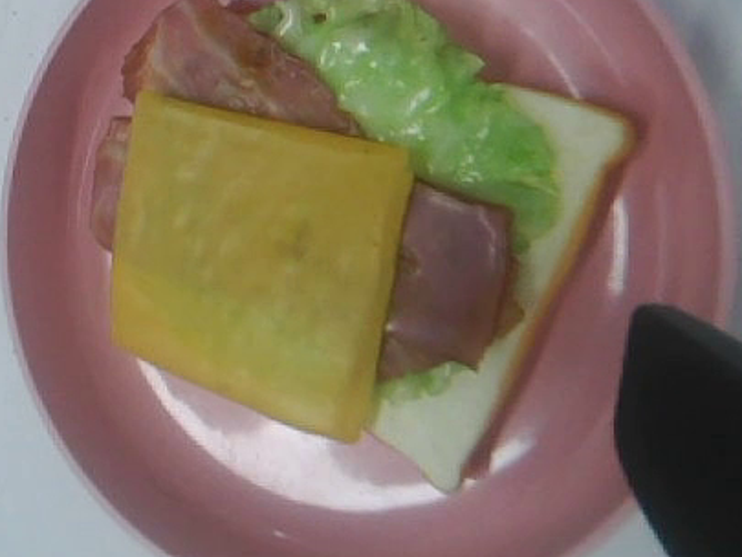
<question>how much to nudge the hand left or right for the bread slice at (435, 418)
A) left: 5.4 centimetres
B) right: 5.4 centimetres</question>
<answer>B) right: 5.4 centimetres</answer>
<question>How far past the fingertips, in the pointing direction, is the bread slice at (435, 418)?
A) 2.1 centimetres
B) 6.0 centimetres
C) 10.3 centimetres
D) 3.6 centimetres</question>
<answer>C) 10.3 centimetres</answer>
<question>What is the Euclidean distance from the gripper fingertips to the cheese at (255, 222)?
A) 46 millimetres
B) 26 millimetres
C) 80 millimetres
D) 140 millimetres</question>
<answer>D) 140 millimetres</answer>
